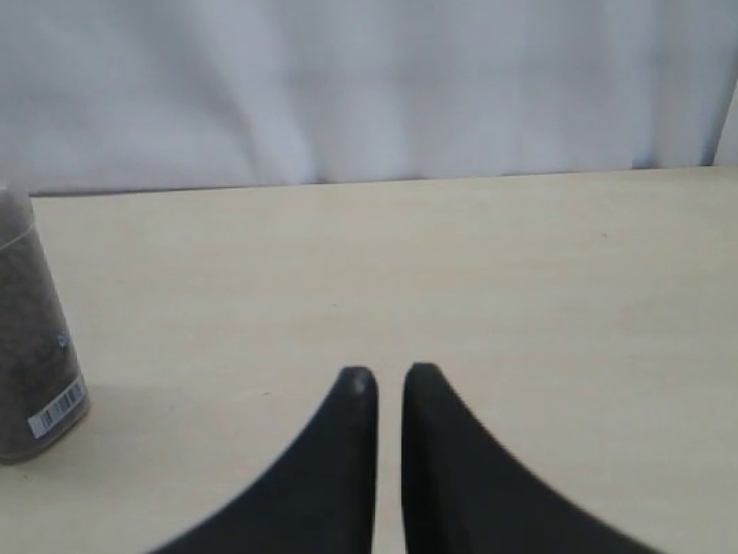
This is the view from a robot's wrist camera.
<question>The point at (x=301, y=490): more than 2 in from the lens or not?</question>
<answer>yes</answer>
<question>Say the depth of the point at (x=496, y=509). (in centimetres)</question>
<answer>7.1 cm</answer>
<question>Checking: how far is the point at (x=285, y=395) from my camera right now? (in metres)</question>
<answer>0.429 m</answer>
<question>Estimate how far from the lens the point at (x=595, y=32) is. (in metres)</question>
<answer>0.576 m</answer>
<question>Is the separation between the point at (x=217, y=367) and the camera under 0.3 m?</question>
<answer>no</answer>
